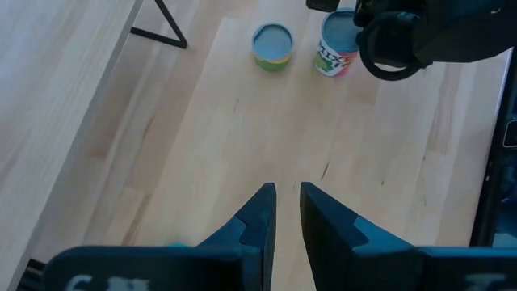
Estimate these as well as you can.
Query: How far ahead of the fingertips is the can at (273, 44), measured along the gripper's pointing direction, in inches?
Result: 13.5
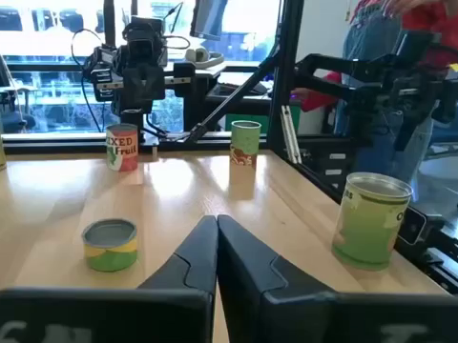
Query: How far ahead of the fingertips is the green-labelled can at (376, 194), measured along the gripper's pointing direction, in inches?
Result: 8.3
